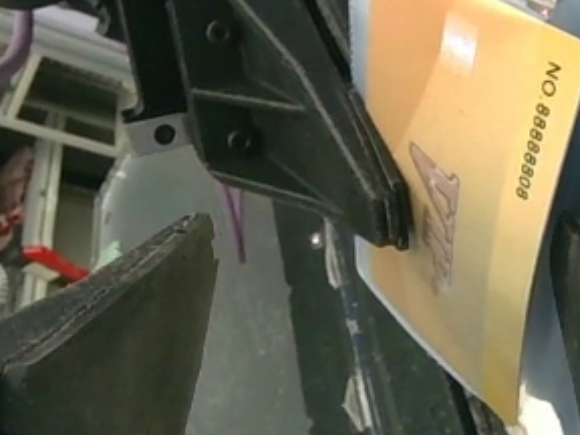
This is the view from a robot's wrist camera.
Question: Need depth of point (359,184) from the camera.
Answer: ~16.0 cm

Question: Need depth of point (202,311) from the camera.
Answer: ~14.6 cm

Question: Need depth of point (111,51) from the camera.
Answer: ~92.8 cm

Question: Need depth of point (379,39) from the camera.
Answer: ~15.1 cm

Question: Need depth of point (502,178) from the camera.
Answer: ~12.9 cm

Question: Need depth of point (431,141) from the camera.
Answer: ~14.6 cm

